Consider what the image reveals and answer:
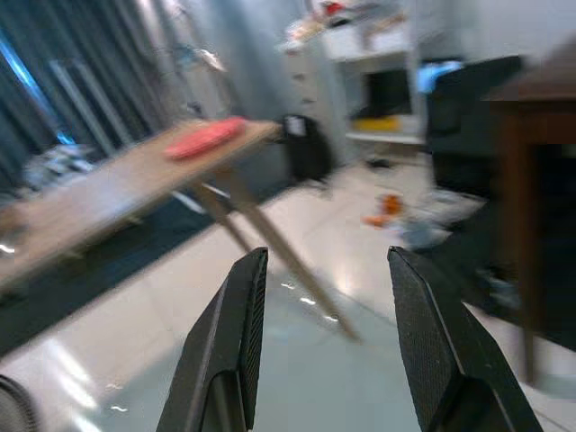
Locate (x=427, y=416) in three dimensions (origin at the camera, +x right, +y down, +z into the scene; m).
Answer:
(0.030, 0.044, 0.078)

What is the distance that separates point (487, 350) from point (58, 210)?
0.918m

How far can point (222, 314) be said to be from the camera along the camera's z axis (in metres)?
0.080

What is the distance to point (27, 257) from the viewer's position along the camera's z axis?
61.3 centimetres

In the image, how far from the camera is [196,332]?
3.11 inches

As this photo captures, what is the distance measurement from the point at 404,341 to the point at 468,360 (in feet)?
0.099

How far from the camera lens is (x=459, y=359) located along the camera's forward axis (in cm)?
6.8

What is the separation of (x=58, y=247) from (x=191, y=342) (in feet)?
2.142

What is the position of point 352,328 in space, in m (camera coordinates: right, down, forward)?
(0.176, 0.323, 1.003)

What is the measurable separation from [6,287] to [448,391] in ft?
2.376

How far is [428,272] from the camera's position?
91 millimetres

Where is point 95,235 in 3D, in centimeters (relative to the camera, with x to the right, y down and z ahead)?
(-34.0, 4.2, 64.1)

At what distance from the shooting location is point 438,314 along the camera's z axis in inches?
3.07

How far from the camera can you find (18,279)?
1.968 ft

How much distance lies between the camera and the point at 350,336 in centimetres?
99.3

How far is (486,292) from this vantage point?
94.8cm
